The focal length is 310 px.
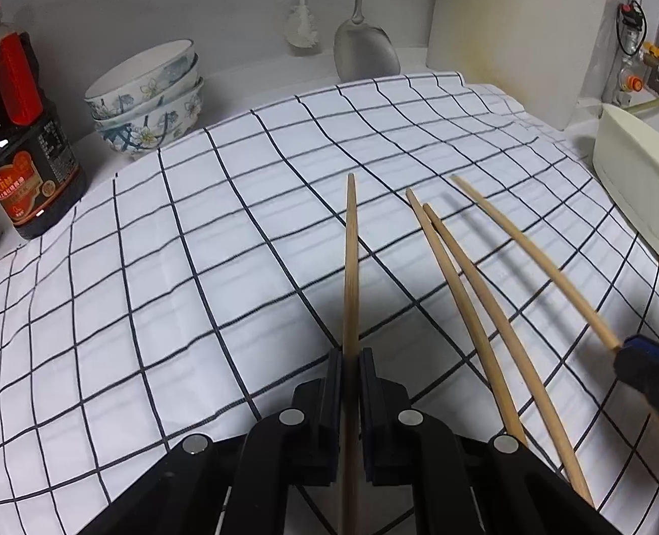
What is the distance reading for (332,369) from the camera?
0.106 meters

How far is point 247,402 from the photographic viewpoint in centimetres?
12.5

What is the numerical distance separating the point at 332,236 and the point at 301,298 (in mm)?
47

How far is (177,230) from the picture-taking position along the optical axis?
0.632 ft

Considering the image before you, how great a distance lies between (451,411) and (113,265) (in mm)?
220

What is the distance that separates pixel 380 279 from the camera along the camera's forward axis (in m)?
0.167

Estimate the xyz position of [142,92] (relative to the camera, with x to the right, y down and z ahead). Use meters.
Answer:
(-0.157, -0.145, 0.192)

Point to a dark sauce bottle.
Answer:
(17,144)

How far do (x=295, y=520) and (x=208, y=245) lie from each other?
158mm

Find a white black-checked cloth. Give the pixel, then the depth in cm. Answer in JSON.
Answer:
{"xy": [148, 296], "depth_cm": 16.1}

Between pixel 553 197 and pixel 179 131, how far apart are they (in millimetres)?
347

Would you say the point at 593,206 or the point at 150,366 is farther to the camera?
the point at 593,206

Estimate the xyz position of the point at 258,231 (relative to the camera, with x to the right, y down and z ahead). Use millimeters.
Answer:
(-45, -23, 190)

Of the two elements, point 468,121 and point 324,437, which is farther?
point 468,121

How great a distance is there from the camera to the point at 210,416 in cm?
12.0

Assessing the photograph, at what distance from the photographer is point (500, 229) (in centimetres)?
19.2

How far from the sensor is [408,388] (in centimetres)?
12.8

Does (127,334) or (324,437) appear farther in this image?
(127,334)

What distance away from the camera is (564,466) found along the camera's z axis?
91mm

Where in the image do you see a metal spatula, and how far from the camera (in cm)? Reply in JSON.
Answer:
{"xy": [365, 44], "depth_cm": 30.0}
